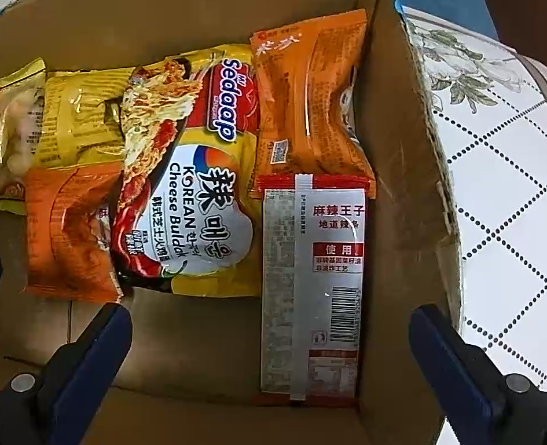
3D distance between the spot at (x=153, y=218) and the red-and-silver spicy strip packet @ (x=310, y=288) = 9.5 centimeters.
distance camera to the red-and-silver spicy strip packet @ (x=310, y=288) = 19.1 centimeters.
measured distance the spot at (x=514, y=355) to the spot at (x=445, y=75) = 20.7 centimeters.
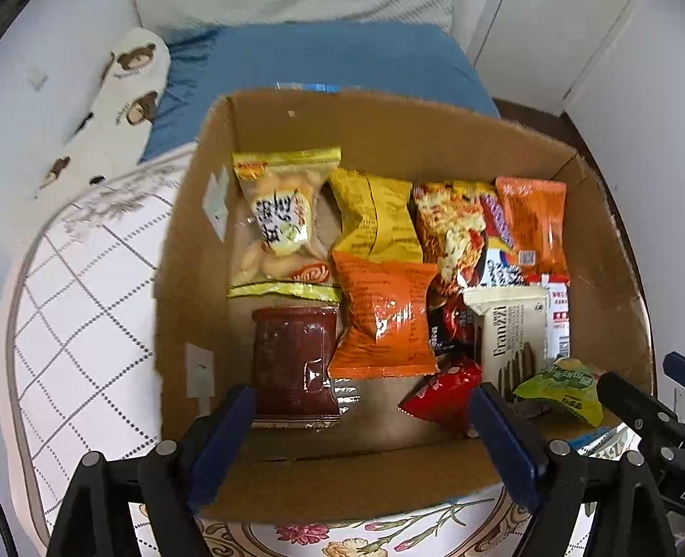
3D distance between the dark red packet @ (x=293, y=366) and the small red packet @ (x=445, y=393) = 10.8 centimeters.
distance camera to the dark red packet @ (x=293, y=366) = 19.9 centimeters.
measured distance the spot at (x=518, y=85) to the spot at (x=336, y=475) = 210.6 centimeters.
